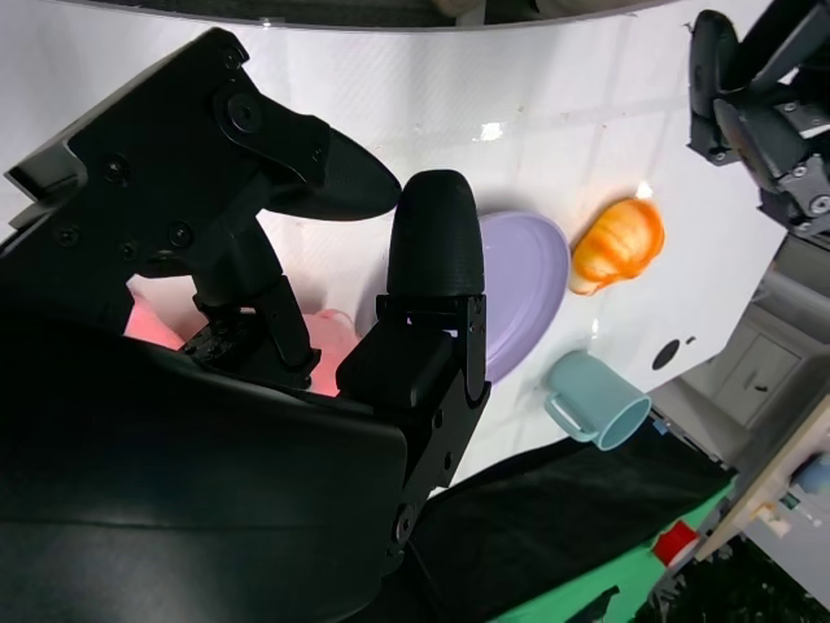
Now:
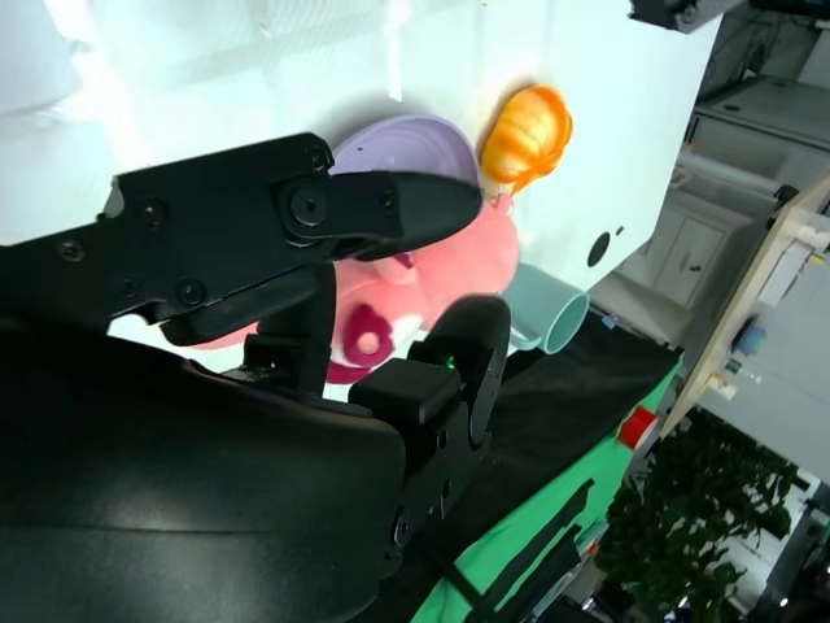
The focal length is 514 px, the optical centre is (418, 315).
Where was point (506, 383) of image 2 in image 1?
[542, 467]
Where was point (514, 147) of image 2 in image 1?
[606, 251]
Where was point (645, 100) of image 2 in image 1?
[737, 224]
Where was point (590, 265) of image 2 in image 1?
[655, 368]
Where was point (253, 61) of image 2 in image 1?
[402, 151]
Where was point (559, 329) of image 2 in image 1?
[617, 427]
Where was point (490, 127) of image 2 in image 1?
[586, 229]
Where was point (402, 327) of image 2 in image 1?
hidden
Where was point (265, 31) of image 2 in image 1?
[418, 129]
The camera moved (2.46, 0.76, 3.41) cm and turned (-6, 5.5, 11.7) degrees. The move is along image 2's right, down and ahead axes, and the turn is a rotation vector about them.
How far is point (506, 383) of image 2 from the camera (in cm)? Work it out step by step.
In image 1: (542, 467)
Lens distortion: small
Corrected for the turn = (542, 467) rotated by (6, -5.5, -11.7) degrees = (510, 386)
Parallax in x = 510 − 506 = 4 px, too small to triangulate
Depth ≈ 101.8 cm
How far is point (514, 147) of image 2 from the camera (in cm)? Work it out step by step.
In image 1: (606, 251)
Lens distortion: small
Corrected for the turn = (606, 251) rotated by (6, -5.5, -11.7) degrees = (534, 166)
Parallax in x = 534 − 514 = 20 px
Pixels from centre = 534 − 418 = 116 px
Depth = (focal length × move right − pixels from centre × move ahead) / parallax = (514 × 2.46 − 116 × 3.41) / 20 = (1264.44 − 395.56) / 20 = 868.88 / 20 = 43.4 cm
